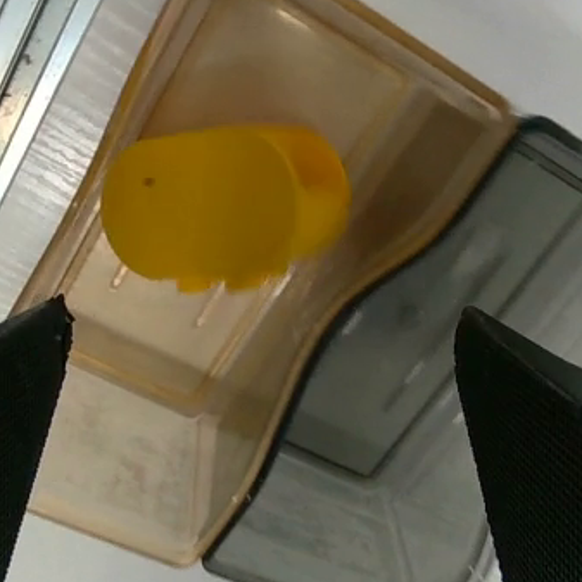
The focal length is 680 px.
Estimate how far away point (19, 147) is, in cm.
22.1
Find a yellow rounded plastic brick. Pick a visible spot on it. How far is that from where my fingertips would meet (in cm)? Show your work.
Where the fingertips would meet: pixel (257, 317), depth ≈ 14.9 cm
Yellow rounded plastic brick: pixel (215, 206), depth ≈ 18.0 cm
Forward = object depth - fingertip depth = 18.0 - 14.9 = 3.1 cm
Right of the fingertips ≈ -1.2 cm
Down from the fingertips ≈ -2.6 cm
Distance = sqrt(forward^2 + right^2 + down^2) = sqrt(3.1^2 + (-1.2)^2 + (-2.6)^2) = 4.2 cm
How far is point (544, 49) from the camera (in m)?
0.213
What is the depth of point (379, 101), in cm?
21.4
